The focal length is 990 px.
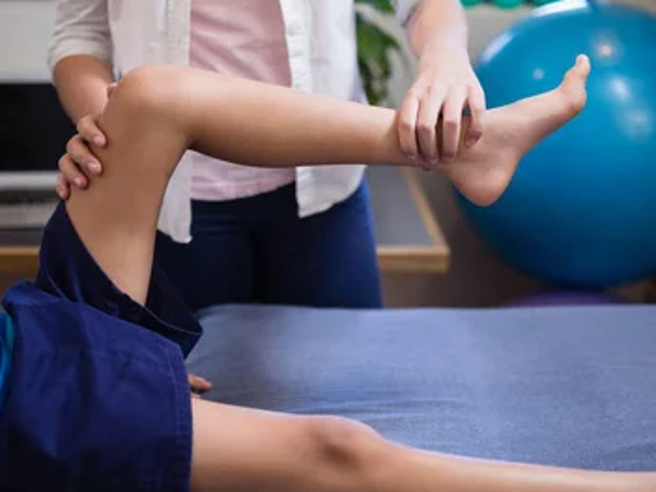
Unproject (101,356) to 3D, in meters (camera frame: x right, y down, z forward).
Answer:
(-0.26, 0.13, 1.16)

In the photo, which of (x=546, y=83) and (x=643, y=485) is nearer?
(x=643, y=485)

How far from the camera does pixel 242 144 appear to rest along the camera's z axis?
3.85ft

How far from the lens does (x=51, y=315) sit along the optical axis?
1.19 meters

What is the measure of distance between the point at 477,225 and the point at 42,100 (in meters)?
0.97

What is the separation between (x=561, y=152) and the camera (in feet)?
6.25

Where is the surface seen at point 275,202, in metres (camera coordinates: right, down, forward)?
(-0.08, -0.06, 1.46)

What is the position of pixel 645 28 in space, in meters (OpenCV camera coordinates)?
(0.64, -0.44, 2.00)

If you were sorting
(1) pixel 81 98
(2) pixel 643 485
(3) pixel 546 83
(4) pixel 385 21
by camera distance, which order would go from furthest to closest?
(4) pixel 385 21 > (3) pixel 546 83 > (1) pixel 81 98 > (2) pixel 643 485

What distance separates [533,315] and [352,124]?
0.71m

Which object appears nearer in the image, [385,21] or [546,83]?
[546,83]

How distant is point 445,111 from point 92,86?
51 cm

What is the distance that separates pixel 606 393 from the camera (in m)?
1.44

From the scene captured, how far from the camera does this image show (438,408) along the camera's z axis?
1.39 meters

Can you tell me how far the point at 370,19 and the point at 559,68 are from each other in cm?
62

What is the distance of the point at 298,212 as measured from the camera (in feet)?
4.79

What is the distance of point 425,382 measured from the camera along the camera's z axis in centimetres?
146

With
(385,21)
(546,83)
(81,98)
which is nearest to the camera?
(81,98)

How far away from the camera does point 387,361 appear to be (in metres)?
1.51

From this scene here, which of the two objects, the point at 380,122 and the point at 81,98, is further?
the point at 81,98

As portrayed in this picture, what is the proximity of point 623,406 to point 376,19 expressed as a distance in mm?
1394

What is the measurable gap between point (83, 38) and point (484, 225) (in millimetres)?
1019

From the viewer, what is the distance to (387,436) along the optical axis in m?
1.30
